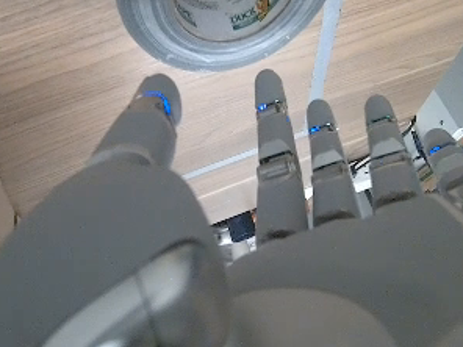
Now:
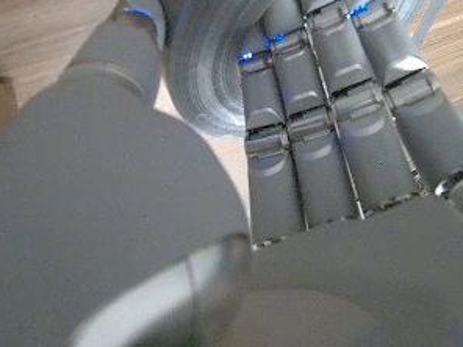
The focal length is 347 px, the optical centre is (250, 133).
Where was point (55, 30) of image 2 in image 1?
out of view
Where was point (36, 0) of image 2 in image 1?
out of view
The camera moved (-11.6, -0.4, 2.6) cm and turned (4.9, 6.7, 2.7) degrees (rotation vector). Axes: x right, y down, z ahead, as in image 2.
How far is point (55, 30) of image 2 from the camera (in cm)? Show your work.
Same point in image 1: out of view, so can't triangulate
Estimated depth ≈ 15.9 cm
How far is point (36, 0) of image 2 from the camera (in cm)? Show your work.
Same point in image 1: out of view, so can't triangulate
Estimated depth ≈ 14.6 cm
